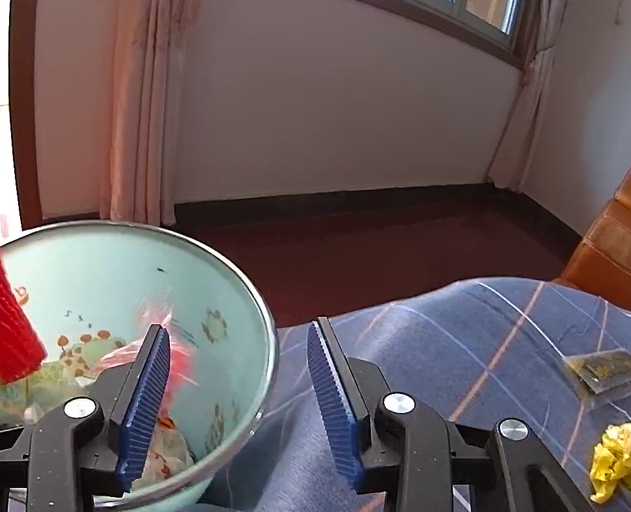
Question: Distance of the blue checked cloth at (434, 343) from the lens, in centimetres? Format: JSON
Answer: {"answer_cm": 25.4}

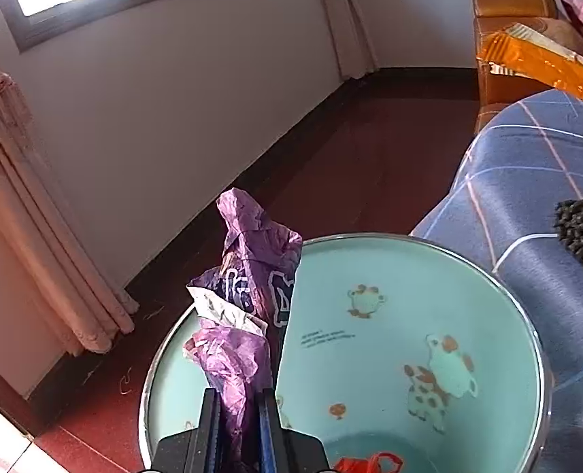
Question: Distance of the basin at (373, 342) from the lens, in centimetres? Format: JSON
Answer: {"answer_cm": 33.0}

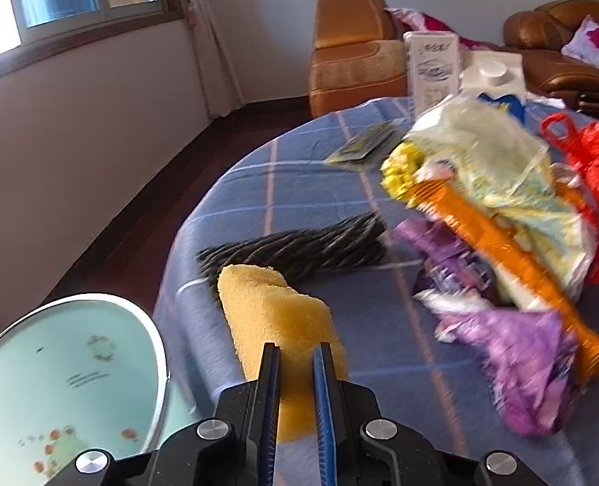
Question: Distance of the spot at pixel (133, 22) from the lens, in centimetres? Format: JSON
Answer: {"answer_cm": 163.3}

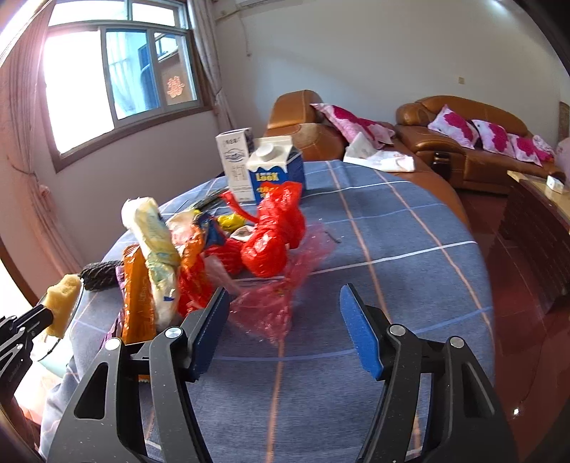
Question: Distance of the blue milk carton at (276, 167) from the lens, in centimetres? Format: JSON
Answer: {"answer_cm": 32.4}

